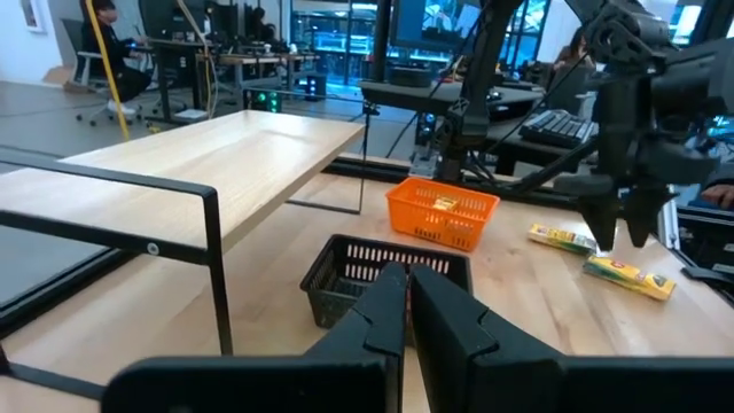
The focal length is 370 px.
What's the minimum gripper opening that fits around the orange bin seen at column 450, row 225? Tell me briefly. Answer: Best guess: 143 mm.
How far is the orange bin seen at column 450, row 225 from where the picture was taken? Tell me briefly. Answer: Estimated at 536 mm.
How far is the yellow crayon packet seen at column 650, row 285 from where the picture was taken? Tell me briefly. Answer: Somewhere near 461 mm.
